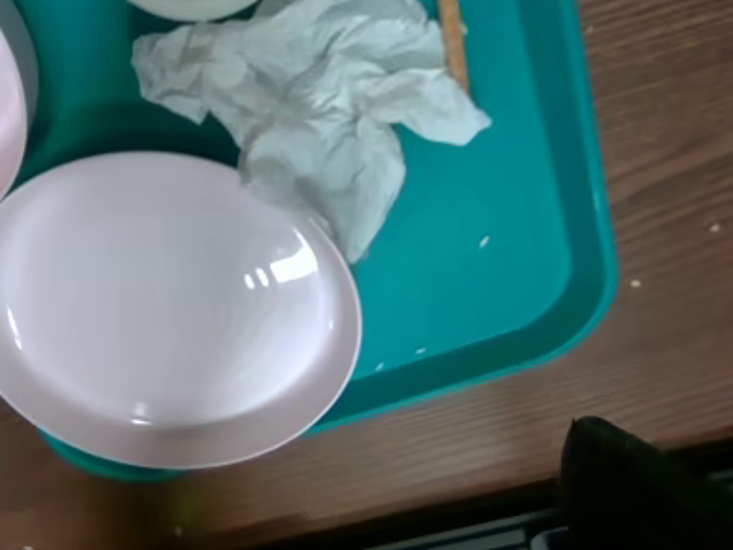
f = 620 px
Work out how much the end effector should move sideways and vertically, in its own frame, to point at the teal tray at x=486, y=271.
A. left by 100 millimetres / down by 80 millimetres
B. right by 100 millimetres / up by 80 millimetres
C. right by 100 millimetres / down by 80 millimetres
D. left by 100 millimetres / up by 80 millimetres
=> C
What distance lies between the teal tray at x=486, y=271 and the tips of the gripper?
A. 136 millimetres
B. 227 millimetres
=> B
